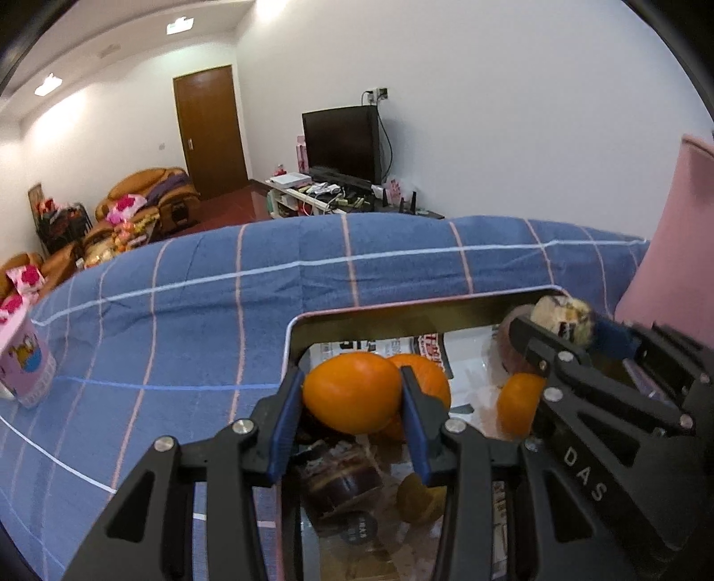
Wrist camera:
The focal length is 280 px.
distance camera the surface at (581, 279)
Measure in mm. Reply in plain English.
The camera is separated from the surface at (581, 279) by 196 mm.

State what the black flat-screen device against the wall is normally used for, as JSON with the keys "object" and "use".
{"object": "television", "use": "watching video programmes"}

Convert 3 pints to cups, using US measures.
6 cups

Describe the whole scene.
A black gripper with blue fingertips is at an orange, round item over an open tray of assorted objects, which sits on a blue cloth with a grid of lines. Behind it is a room with white walls, a brown door and some furniture. Ceiling lights shine in the upper left.

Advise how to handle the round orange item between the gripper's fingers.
Hold it gently without squeezing hard.

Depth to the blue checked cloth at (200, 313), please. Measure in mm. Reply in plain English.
The range from the camera to the blue checked cloth at (200, 313) is 199 mm.

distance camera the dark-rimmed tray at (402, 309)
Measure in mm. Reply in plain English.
The dark-rimmed tray at (402, 309) appears at a camera distance of 165 mm.

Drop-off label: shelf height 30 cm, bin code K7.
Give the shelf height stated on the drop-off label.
30 cm

